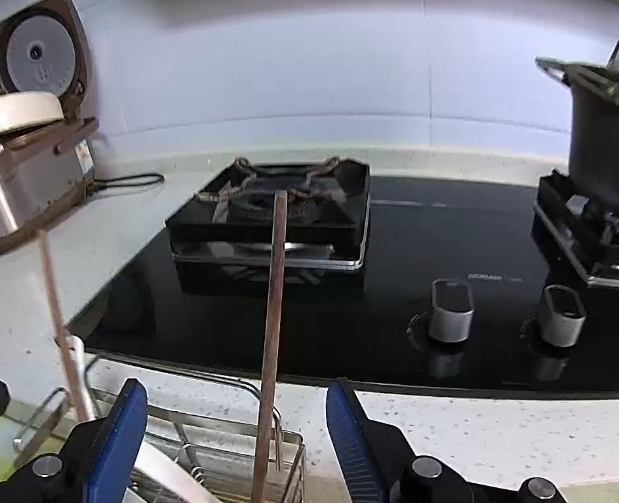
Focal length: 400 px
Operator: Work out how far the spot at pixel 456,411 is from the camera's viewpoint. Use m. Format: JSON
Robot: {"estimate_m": 0.250}
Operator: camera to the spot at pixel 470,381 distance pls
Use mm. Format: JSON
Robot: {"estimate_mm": 268}
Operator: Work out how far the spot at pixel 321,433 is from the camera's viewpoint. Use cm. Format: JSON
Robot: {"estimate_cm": 24.1}
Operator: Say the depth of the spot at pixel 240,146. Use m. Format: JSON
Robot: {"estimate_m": 0.763}
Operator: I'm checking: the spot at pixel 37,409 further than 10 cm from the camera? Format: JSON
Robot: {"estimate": true}
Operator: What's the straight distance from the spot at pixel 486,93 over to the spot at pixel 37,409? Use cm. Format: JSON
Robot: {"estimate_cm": 77.6}
